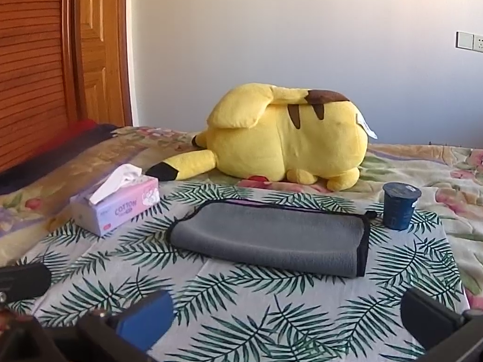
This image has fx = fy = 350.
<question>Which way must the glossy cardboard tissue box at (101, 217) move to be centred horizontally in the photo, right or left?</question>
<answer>right</answer>
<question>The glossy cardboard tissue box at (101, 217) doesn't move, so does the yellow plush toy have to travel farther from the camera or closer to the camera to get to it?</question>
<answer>closer</answer>
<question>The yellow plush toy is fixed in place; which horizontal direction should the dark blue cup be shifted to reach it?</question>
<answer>left</answer>
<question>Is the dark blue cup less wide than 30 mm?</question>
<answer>No</answer>
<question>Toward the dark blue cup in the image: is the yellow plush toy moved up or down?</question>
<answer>down</answer>
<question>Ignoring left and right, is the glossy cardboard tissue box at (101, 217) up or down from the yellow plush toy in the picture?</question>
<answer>down</answer>
